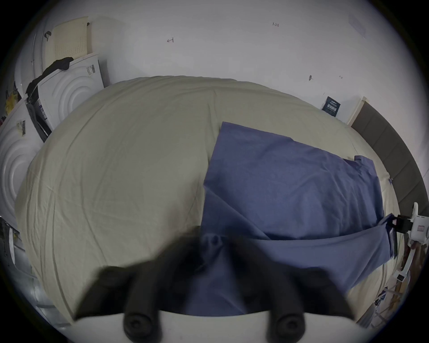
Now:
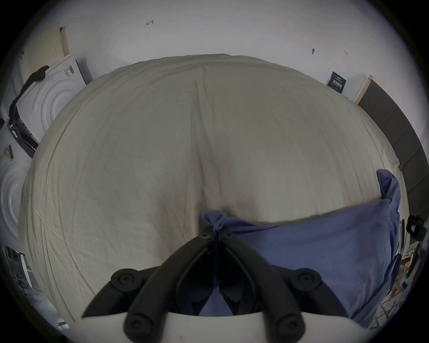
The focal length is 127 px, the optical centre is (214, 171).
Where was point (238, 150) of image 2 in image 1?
[236, 153]
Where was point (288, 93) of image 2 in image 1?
[280, 117]
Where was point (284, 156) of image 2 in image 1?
[268, 159]
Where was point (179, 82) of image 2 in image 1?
[195, 102]
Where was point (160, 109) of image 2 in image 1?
[182, 120]
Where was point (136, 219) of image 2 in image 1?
[162, 187]
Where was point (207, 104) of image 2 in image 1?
[216, 121]
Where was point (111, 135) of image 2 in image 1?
[141, 132]
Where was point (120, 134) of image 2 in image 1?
[149, 133]
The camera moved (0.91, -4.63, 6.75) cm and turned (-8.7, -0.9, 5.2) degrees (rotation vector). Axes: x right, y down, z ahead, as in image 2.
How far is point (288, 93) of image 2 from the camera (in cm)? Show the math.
Match in image 1: (280, 117)
Lens distortion: too large to triangulate
Depth ≈ 25.1 cm
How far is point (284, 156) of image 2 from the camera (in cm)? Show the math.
Match in image 1: (268, 159)
Lens distortion: too large to triangulate
Depth ≈ 15.1 cm
